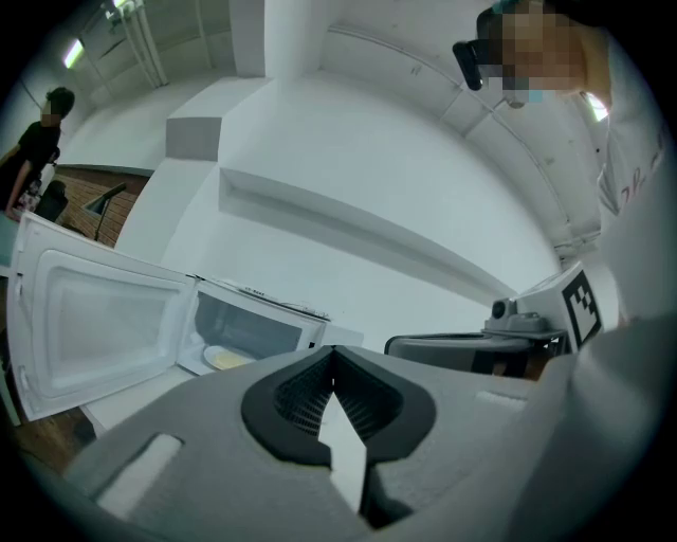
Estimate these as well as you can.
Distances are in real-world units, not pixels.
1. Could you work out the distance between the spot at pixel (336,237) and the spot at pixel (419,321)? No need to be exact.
64 cm
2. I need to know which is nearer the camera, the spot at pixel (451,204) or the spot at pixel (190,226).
the spot at pixel (190,226)
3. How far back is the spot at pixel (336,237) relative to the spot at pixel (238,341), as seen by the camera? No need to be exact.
26 cm
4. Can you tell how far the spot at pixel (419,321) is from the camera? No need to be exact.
80 cm
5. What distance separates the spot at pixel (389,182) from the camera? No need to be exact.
73 cm
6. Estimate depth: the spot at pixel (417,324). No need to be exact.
79 cm
